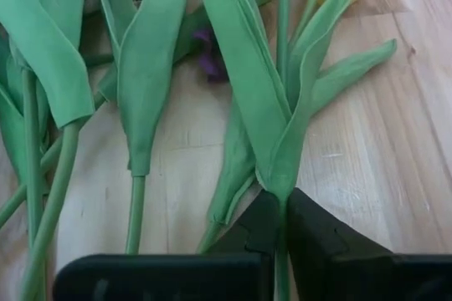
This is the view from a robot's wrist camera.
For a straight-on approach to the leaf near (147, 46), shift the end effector 4.8 centimetres to the left and 5.7 centimetres up.
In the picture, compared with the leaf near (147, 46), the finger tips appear lower.
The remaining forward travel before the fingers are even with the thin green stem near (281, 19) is 2.7 centimetres.
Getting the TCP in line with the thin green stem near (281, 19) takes 0.1 centimetres to the right and 6.7 centimetres up.
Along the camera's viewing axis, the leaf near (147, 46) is 9.6 centimetres out.
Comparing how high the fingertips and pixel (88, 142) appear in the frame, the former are lower.
